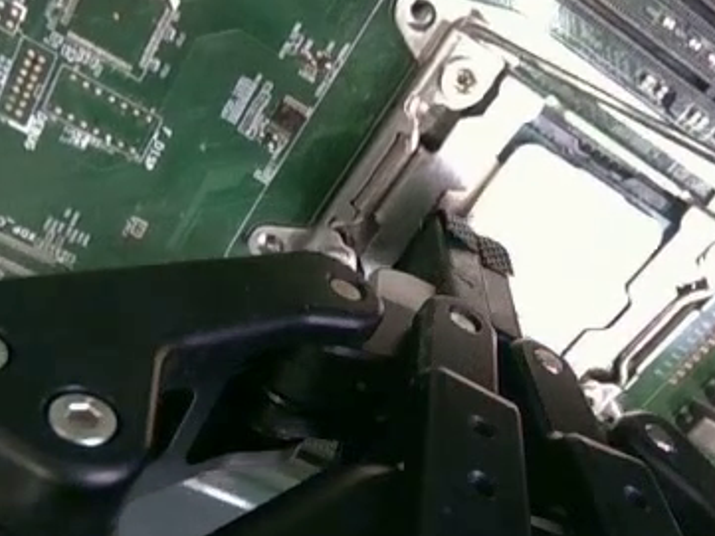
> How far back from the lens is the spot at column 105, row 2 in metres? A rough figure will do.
0.15 m
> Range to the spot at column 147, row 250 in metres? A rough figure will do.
0.17 m
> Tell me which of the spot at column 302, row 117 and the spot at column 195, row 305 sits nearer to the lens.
the spot at column 195, row 305
